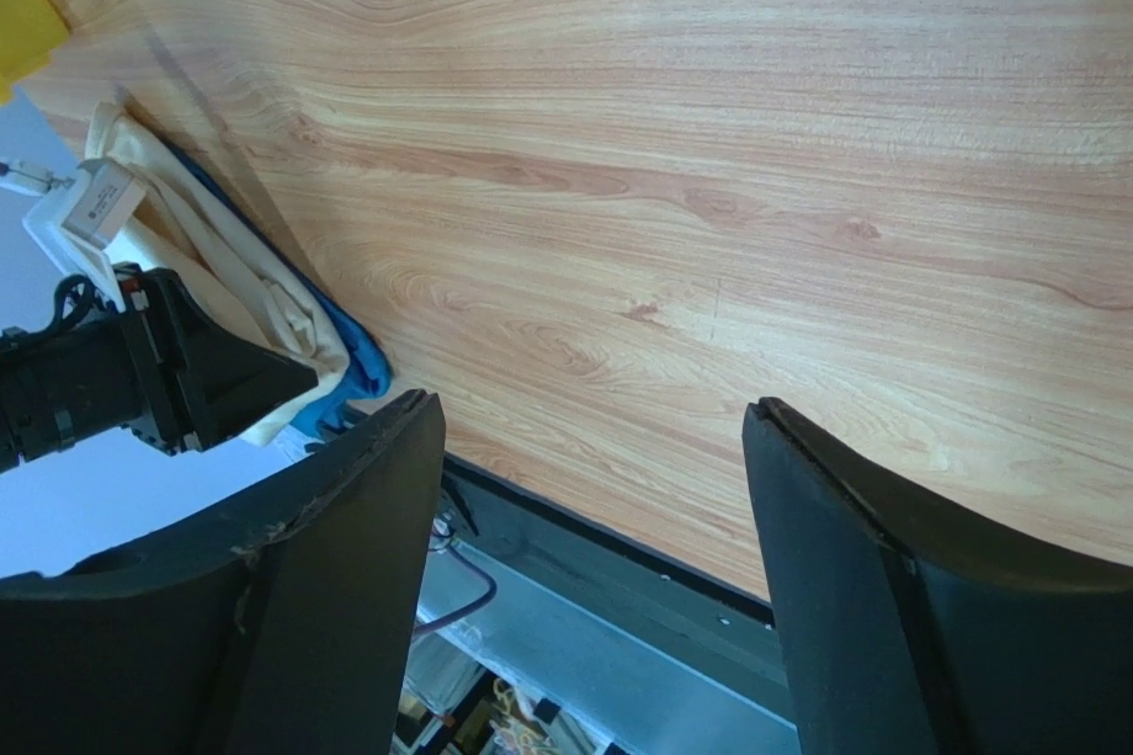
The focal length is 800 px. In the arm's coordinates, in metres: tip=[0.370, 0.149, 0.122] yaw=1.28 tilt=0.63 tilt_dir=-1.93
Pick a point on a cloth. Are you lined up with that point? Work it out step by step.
Cloth: pixel (186, 235)
Where the gripper would land if it went straight down: (833, 124)
Gap right in the picture ≈ -0.370 m
Gap up in the picture ≈ -0.209 m
Picture right, in the arm's axes = (cos(yaw), sin(yaw)) = (cos(1.28), sin(1.28)) = (0.287, 0.958)
Picture up, in the arm's axes = (-sin(yaw), cos(yaw)) = (-0.958, 0.287)
Move = gap right * picture right + gap up * picture up = -0.370 * (0.287, 0.958) + (-0.209) * (-0.958, 0.287) = (0.094, -0.414) m
Target = tip + move = (0.370, 0.149) + (0.094, -0.414) = (0.464, -0.265) m
Length of the move = sqrt(0.094^2 + (-0.414)^2) = 0.425 m
Lined up (within 0.02 m)? 0.425 >= 0.02, so no
